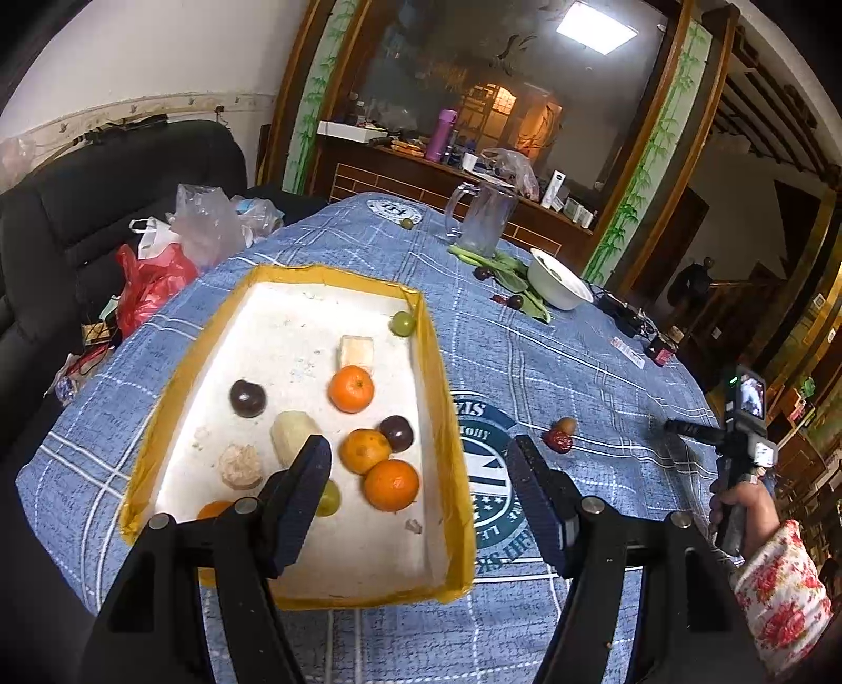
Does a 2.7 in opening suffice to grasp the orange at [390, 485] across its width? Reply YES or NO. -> YES.
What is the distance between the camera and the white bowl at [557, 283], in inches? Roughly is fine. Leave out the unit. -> 20
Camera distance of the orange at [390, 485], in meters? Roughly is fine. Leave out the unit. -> 0.18
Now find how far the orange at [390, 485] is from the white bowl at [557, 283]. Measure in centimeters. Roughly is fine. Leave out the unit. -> 46
